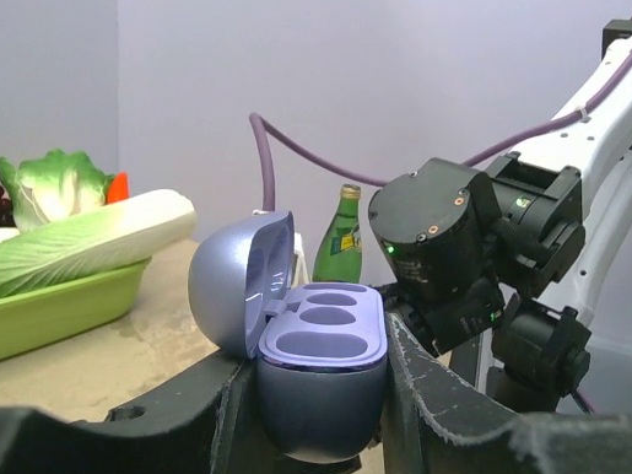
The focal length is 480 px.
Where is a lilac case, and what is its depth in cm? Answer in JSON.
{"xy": [316, 339], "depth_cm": 10.2}
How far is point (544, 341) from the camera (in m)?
0.43
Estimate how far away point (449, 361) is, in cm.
64.2
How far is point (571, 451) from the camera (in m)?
0.03
